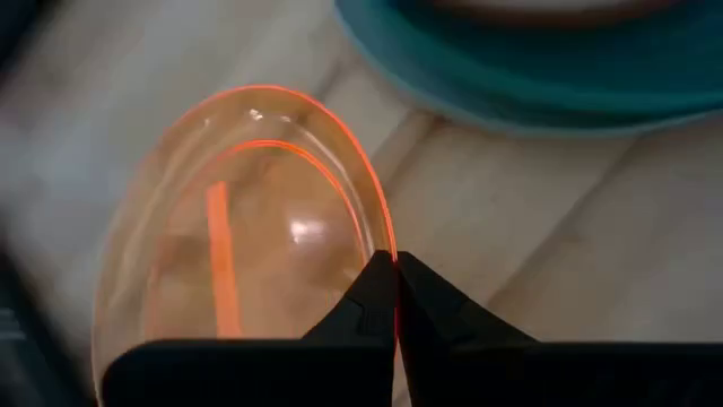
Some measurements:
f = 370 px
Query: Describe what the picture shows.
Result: A see-through orange plate and a teal dish rest on a pale wood-look surface, with the dark gripper's fingers in front.
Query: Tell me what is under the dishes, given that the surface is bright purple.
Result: It's pale and wood-look, not purple.
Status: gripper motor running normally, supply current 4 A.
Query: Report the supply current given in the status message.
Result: The supply current is 4 A.
Query: How much distance lies between the small translucent orange plate at pixel column 226, row 226 and the spot at pixel column 403, row 159, point to point (mm)? Reply in plain English.
Result: My estimate is 94 mm.
Query: At what distance from the camera does the small translucent orange plate at pixel column 226, row 226 appear (mm)? Reply in plain English.
Result: I'd say 182 mm.
Query: Find the depth of the spot at pixel column 560, row 124. Give it in mm. Reply in plain English.
Result: Roughly 152 mm.
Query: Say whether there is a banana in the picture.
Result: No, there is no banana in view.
